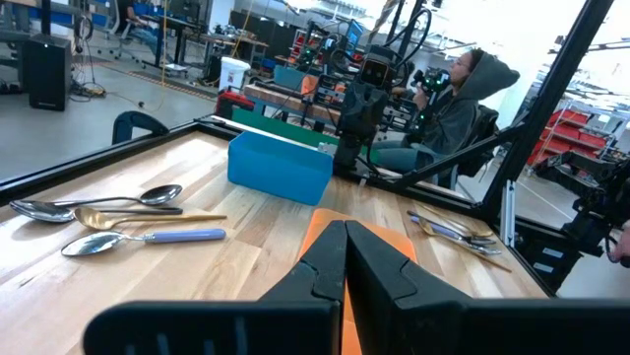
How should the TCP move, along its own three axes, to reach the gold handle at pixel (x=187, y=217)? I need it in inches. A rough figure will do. You'd move 7 inches to the left, 5 inches down and 11 inches forward.
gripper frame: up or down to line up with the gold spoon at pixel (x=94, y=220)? To aim directly at the gold spoon at pixel (x=94, y=220), the end effector must shift, in its own frame, down.
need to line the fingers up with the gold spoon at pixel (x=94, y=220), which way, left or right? For the gold spoon at pixel (x=94, y=220), it's left.
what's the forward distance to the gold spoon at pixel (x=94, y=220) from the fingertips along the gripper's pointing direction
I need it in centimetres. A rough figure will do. I'd say 21 centimetres.
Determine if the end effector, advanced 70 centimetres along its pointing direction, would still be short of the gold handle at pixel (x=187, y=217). No.
